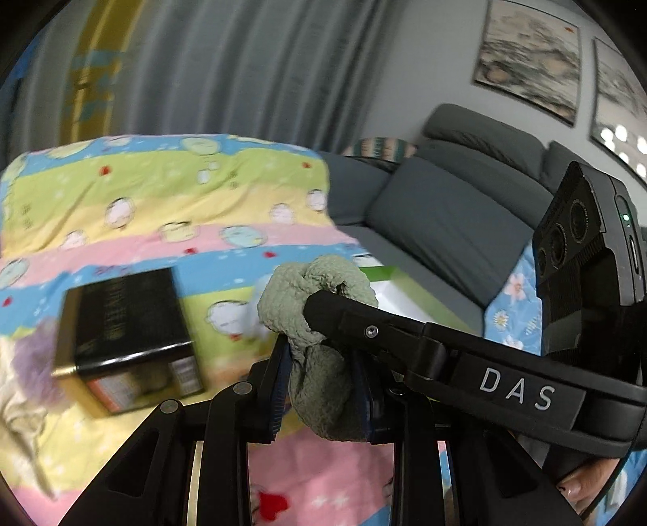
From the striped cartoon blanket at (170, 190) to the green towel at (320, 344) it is 57cm.
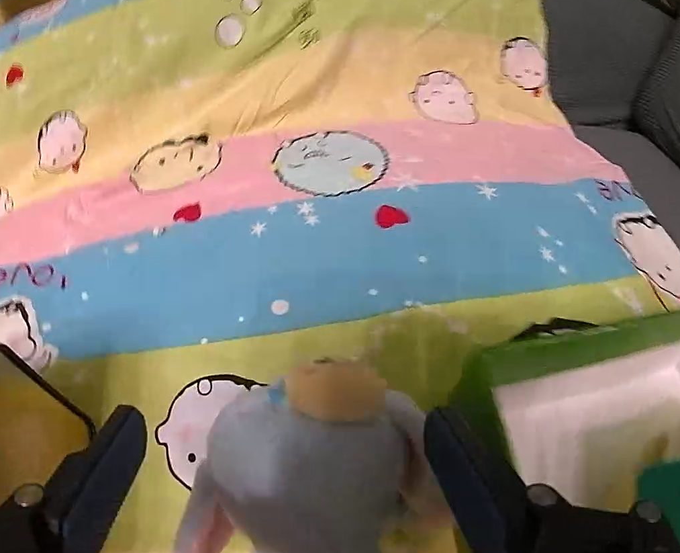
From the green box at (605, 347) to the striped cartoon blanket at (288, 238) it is 22cm.
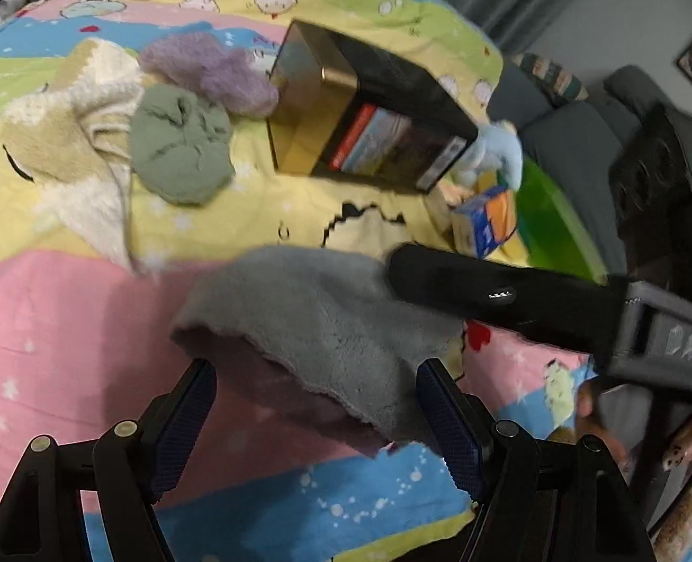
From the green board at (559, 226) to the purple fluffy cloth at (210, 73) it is 40cm.
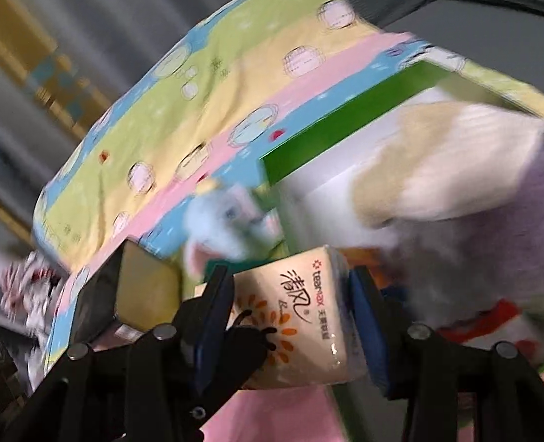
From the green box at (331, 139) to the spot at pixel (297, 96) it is 24cm.
